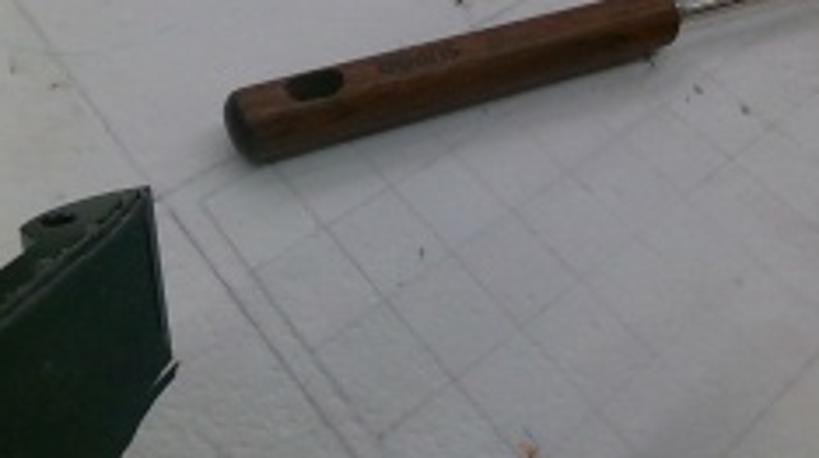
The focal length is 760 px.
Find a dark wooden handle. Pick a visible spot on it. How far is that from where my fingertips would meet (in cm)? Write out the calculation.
Where the fingertips would meet: pixel (516, 228), depth ≈ 11.4 cm
Dark wooden handle: pixel (334, 103), depth ≈ 18.4 cm
Ahead = object depth - fingertip depth = 18.4 - 11.4 = 7.0 cm
Right of the fingertips ≈ -3.8 cm
Down from the fingertips ≈ -2.6 cm
Total distance = √(ahead² + right² + down²) = √(7.0² + (-3.8)² + (-2.6)²) = 8.4 cm
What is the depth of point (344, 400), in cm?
15.6
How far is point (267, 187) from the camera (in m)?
0.185
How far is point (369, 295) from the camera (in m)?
0.171
